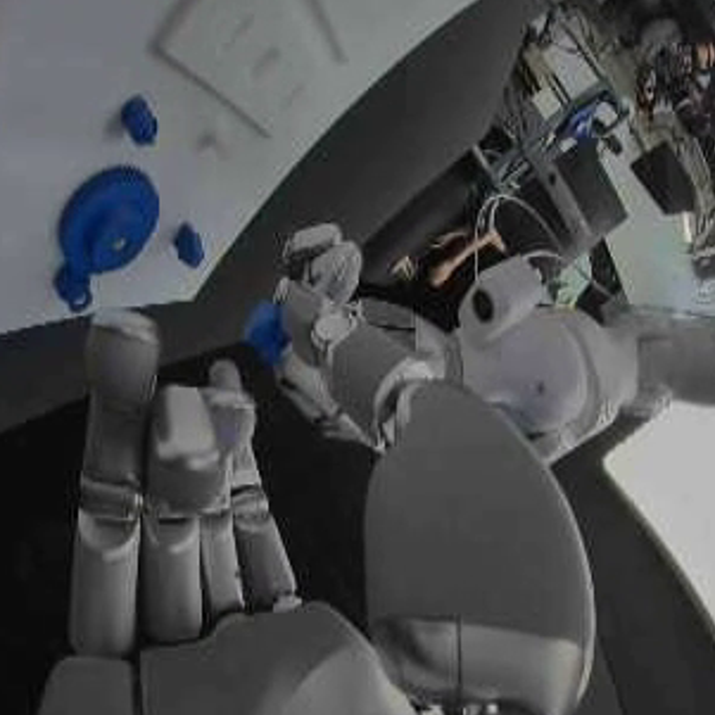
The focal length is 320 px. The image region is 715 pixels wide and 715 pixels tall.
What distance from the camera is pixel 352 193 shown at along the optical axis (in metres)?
0.418

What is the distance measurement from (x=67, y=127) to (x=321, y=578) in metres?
1.150

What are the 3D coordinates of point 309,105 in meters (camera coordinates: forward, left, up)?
(0.209, 0.029, 0.148)

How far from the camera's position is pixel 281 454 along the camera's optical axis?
43.62 inches

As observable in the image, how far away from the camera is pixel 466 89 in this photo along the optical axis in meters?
0.357

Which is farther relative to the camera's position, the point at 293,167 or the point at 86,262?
the point at 293,167

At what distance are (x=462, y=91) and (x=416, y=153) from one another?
0.345 feet

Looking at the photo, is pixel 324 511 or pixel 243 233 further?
pixel 324 511

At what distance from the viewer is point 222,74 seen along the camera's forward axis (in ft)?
0.433

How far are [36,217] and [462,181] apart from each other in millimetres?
1528

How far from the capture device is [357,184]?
40.1cm

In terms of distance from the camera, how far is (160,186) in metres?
0.165

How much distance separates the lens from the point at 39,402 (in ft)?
0.649

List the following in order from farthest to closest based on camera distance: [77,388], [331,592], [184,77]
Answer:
[331,592] → [77,388] → [184,77]

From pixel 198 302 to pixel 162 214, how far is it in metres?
0.164

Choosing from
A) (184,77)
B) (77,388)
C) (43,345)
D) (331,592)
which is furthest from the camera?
(331,592)

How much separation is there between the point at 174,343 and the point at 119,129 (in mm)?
292

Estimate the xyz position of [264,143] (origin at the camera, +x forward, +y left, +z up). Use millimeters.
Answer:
(213, 63, 128)

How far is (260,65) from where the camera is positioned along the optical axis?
0.145 metres

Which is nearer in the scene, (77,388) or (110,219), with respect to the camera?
(110,219)

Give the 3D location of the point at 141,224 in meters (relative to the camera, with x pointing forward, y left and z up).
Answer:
(0.151, 0.119, 0.066)

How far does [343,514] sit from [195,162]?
1302 millimetres

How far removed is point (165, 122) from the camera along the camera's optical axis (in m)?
0.134
